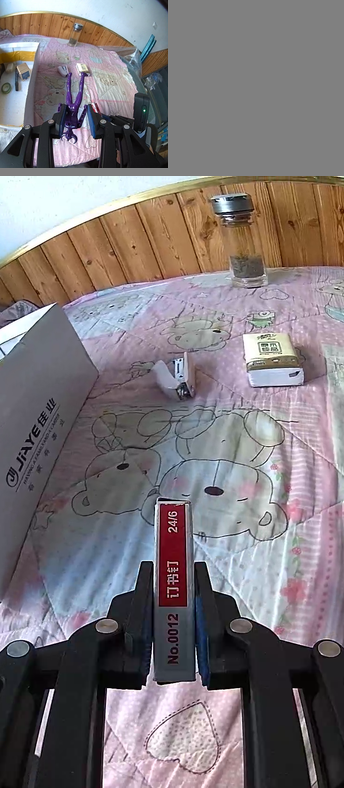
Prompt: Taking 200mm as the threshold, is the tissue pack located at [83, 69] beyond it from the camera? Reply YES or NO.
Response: YES.

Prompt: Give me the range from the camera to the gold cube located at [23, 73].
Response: Approximately 233mm.

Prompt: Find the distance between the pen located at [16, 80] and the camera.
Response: Approximately 229mm.

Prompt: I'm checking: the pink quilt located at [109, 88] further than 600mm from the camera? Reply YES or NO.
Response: NO.

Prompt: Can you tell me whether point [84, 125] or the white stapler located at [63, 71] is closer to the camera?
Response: Point [84, 125].

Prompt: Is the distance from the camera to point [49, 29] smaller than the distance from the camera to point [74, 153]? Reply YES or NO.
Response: NO.

